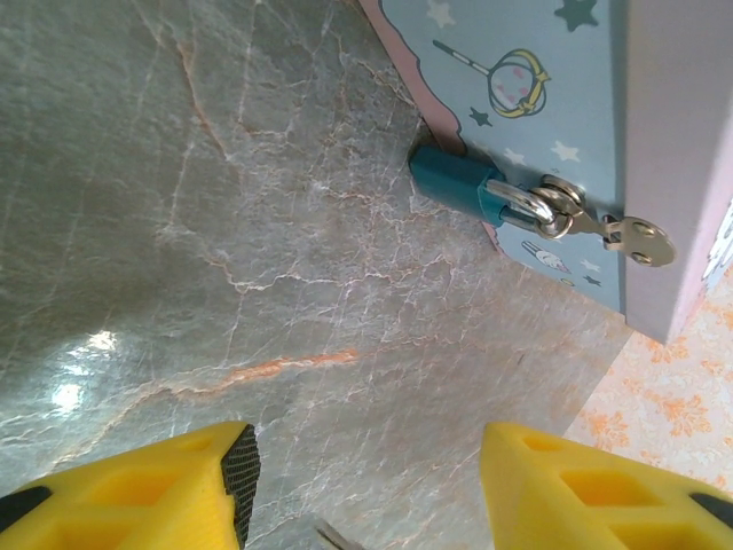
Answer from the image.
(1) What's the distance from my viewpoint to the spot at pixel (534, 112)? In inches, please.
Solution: 3.6 in
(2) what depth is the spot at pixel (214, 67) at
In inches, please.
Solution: 3.3 in
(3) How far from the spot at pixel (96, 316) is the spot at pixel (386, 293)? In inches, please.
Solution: 3.6 in
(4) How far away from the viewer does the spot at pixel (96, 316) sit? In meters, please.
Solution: 0.092 m
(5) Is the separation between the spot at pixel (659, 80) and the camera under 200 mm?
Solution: yes
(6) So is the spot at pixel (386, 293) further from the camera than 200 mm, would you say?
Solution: no
